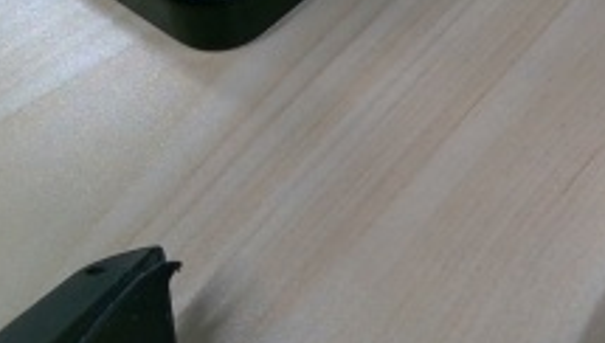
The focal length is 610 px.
- pixel (533, 35) distance to camera: 13.4 centimetres.
- pixel (201, 282) camera range: 11.0 centimetres.
- pixel (330, 68) distance from lens: 13.4 centimetres.
- pixel (510, 54) camera distance: 13.2 centimetres.
- pixel (516, 271) minus pixel (133, 290) depth: 2.5 centimetres.
- depth at pixel (263, 43): 14.0 centimetres.
